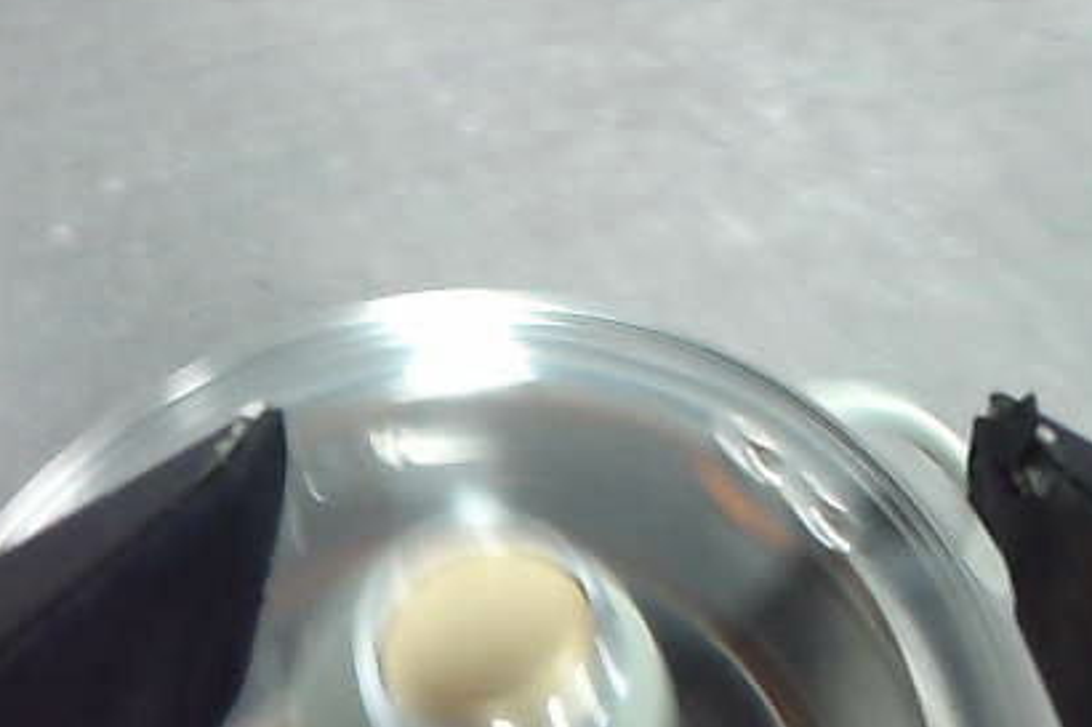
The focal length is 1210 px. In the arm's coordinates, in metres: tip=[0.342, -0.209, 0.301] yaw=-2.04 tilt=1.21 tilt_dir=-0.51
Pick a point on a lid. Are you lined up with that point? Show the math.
Lid: at (536, 597)
Going straight down, the gripper lands: below the image
Error right in the image ≈ -0.008 m
Error up in the image ≈ 0.034 m
Image right, in the arm's axes = (cos(yaw), sin(yaw)) = (cos(-2.04), sin(-2.04)) = (-0.452, -0.892)
Image up, in the arm's axes = (-sin(yaw), cos(yaw)) = (0.892, -0.452)
Move = error right × image right + error up × image up = -0.008 × (-0.452, -0.892) + 0.034 × (0.892, -0.452) = (0.034, -0.008) m
Goal = tip + move = (0.342, -0.209) + (0.034, -0.008) = (0.376, -0.217) m
Length of the move = √(0.034² + (-0.008)²) = 0.035 m
Lined up (within 0.02 m)? 0.035 ≥ 0.02, so no
